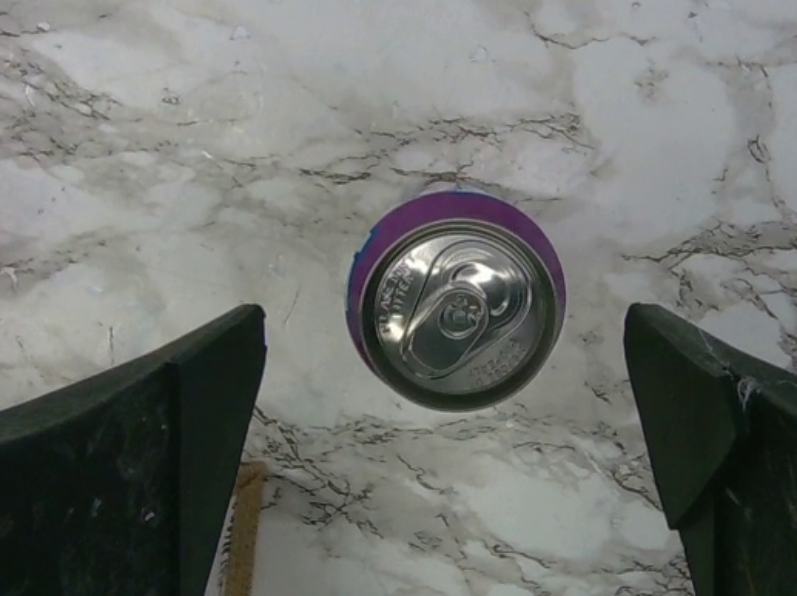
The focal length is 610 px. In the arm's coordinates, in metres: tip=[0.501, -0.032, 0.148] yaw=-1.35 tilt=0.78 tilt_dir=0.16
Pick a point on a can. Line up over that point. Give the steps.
Can: at (455, 284)
Going straight down, the gripper lands at: (443, 302)
Gap right in the image: about 0.003 m
Gap up in the image: about 0.005 m
Image right, in the arm's axes = (cos(yaw), sin(yaw)) = (cos(-1.35), sin(-1.35)) = (0.219, -0.976)
Image up, in the arm's axes = (-sin(yaw), cos(yaw)) = (0.976, 0.219)
Move = gap right * image right + gap up * image up = 0.003 * (0.219, -0.976) + 0.005 * (0.976, 0.219) = (0.006, -0.002) m
New position = tip + move = (0.501, -0.032) + (0.006, -0.002) = (0.507, -0.034) m
Length of the move = sqrt(0.006^2 + (-0.002)^2) = 0.006 m
Lined up to begin with (within 0.02 m)? 0.006 < 0.02, so yes
